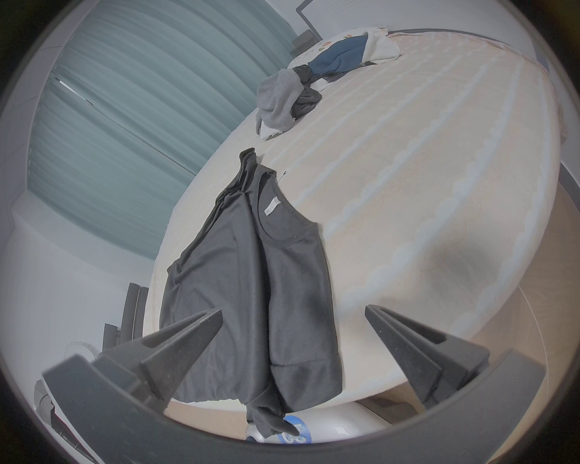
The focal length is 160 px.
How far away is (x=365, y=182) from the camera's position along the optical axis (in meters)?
0.16

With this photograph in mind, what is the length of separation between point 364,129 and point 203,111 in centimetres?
154.0

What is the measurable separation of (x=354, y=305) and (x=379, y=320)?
51mm

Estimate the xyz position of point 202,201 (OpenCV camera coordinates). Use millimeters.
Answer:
(-348, -123, 569)

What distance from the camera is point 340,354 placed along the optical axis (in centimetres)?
10.8

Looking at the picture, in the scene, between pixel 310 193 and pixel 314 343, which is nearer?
pixel 314 343

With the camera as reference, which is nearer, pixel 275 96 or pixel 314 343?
pixel 314 343

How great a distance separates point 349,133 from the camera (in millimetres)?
215

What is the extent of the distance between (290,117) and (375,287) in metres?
0.40

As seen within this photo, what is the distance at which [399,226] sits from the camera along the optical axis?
12.4 cm

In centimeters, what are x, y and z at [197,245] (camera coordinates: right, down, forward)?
(-25.2, 3.6, 38.8)

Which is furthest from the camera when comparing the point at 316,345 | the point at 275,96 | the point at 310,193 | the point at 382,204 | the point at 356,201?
the point at 275,96

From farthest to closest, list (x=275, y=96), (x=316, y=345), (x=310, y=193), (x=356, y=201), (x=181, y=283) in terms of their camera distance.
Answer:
1. (x=181, y=283)
2. (x=275, y=96)
3. (x=310, y=193)
4. (x=356, y=201)
5. (x=316, y=345)

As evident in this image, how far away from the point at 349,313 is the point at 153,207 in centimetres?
215.6

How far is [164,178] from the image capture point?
1.32 metres

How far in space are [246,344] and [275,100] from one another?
0.49 meters

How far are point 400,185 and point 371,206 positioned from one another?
0.04 metres

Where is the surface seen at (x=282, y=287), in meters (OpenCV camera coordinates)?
(-0.008, 0.062, 0.170)

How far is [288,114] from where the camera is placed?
0.32 meters

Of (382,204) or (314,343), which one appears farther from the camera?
(382,204)

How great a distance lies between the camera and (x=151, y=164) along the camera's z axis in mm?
1168

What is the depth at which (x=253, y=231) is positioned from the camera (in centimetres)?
24.5

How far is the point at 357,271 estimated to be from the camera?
13.2 cm
